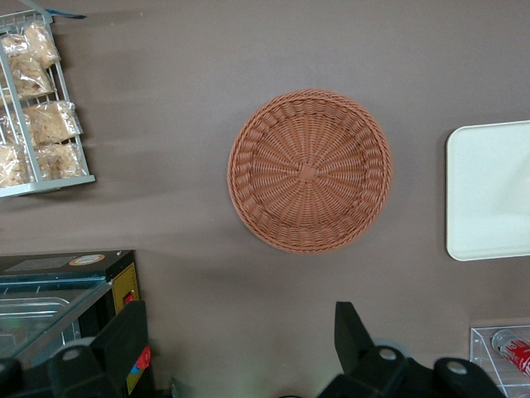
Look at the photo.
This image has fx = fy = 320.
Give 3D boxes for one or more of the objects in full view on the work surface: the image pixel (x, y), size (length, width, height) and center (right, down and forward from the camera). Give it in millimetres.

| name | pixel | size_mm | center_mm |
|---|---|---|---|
| brown wicker basket | [310, 171] | [287, 283, 59] | [80, -47, 603] |

